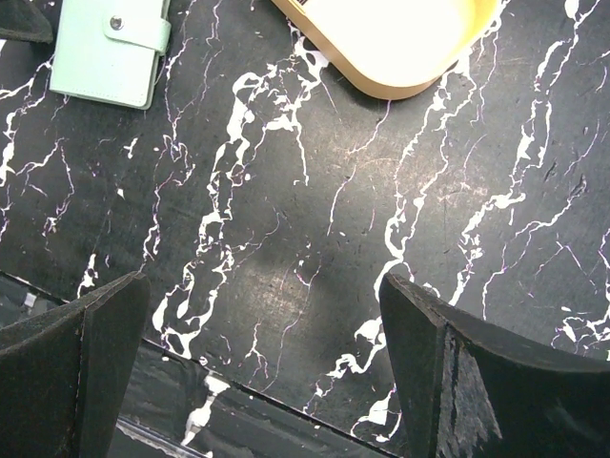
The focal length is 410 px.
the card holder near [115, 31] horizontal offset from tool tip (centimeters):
left 10.7
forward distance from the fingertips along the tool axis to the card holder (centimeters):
21.1
